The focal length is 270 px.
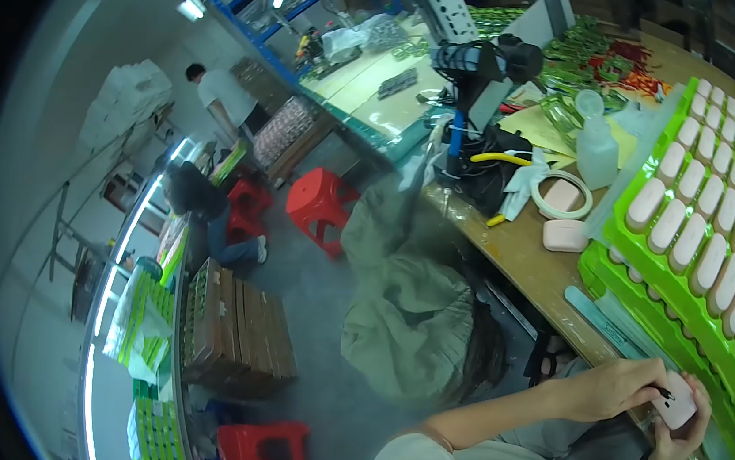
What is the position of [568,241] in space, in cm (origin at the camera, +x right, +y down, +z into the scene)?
(24.9, 1.4, 27.2)

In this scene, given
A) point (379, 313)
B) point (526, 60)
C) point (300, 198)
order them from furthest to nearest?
point (300, 198)
point (379, 313)
point (526, 60)

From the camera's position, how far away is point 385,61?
104.5cm

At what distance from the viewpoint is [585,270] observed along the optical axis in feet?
0.787

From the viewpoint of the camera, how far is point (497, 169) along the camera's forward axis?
35.4 cm

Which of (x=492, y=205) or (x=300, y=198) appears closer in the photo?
(x=492, y=205)

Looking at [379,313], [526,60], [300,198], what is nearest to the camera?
[526,60]

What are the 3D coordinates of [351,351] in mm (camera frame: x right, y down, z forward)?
(-59, 396, 831)

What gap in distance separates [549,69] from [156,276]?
220.1 cm

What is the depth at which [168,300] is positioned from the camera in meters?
1.361

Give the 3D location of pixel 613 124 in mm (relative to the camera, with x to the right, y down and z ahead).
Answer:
(429, -195, 307)

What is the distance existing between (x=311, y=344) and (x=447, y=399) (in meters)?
1.070

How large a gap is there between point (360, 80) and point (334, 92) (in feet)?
0.524

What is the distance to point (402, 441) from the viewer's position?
0.236m

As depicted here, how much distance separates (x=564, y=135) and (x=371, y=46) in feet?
3.609

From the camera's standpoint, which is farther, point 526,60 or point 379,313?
point 379,313

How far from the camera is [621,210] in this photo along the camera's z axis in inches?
6.83

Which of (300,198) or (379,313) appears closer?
(379,313)

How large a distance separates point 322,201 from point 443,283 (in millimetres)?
893

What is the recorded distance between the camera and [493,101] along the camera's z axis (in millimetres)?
329

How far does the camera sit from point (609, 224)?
0.194 m

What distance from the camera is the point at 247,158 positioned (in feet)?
12.536

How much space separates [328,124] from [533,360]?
170.2 cm
